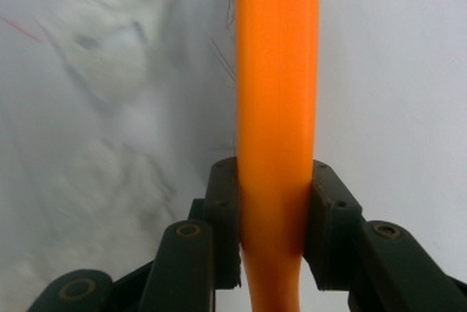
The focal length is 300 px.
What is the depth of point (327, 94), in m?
0.17
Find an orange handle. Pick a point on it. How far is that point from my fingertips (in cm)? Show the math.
Where the fingertips would meet: pixel (265, 183), depth ≈ 11.2 cm
Orange handle: pixel (276, 22), depth ≈ 7.6 cm
Ahead = object depth − fingertip depth = 7.6 − 11.2 = -3.6 cm
Right of the fingertips ≈ 0.0 cm
Down from the fingertips ≈ -4.3 cm
Total distance = √(ahead² + right² + down²) = √((-3.6)² + 0.0² + (-4.3)²) = 5.6 cm
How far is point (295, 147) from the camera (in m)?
0.08
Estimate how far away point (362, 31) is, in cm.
17.1
